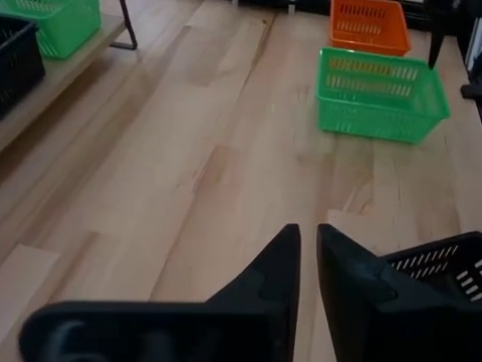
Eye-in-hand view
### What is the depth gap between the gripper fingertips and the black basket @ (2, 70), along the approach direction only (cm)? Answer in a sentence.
Only counting the approach direction, the black basket @ (2, 70) is forward of the fingertip plane by 22.8cm.

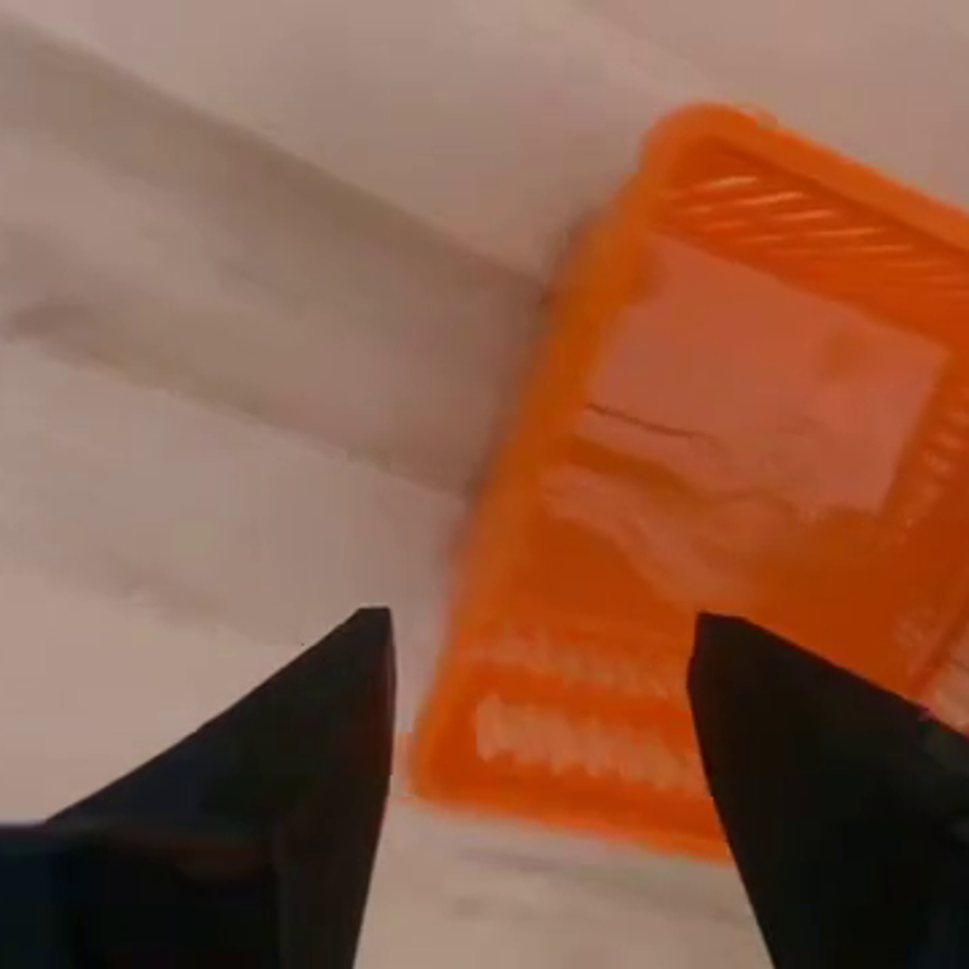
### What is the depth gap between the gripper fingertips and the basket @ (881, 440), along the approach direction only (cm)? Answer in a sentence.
Only counting the approach direction, the basket @ (881, 440) is forward of the fingertip plane by 9.5cm.

